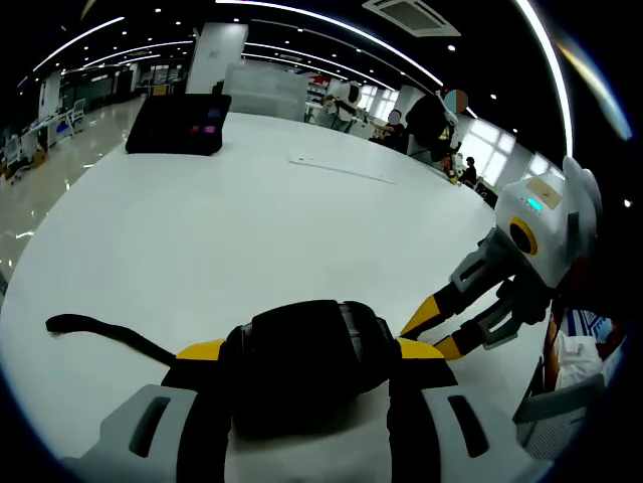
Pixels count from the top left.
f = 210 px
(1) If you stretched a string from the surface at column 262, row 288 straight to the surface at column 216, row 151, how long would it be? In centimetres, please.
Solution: about 34.5 centimetres
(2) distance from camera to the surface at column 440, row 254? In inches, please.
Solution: about 13.7 inches
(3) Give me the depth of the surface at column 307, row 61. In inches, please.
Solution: about 182.2 inches
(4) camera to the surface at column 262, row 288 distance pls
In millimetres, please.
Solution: about 188 millimetres
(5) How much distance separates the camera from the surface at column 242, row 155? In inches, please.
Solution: about 16.2 inches
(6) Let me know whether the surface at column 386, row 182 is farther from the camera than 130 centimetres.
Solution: nope
